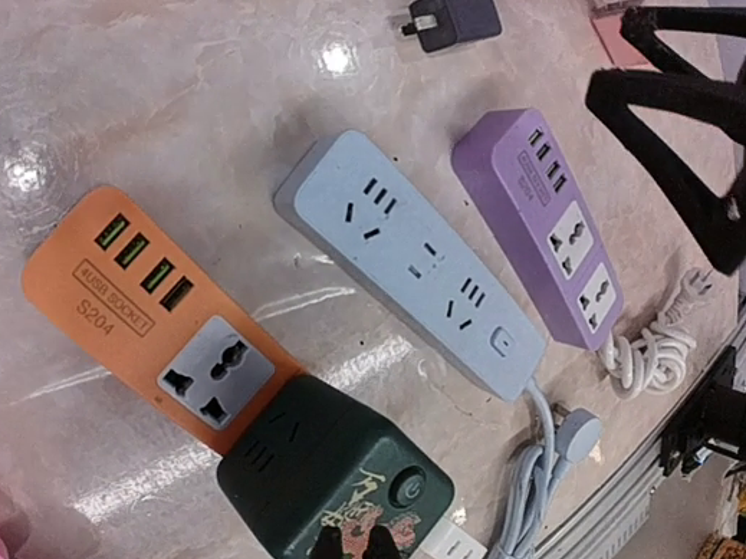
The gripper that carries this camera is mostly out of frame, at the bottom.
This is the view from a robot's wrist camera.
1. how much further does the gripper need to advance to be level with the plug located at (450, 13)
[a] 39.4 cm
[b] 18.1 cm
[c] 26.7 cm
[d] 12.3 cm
[b]
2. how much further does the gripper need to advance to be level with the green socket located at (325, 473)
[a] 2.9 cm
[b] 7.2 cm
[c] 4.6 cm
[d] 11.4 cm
[c]
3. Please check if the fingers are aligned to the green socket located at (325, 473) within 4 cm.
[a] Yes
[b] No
[a]
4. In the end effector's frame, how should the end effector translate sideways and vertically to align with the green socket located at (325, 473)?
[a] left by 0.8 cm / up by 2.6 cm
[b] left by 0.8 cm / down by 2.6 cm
[b]
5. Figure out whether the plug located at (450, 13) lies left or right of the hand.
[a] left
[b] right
[b]
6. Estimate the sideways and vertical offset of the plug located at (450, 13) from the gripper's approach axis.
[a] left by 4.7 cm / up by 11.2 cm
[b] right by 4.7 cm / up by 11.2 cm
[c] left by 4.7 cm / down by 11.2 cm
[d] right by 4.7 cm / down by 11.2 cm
[b]
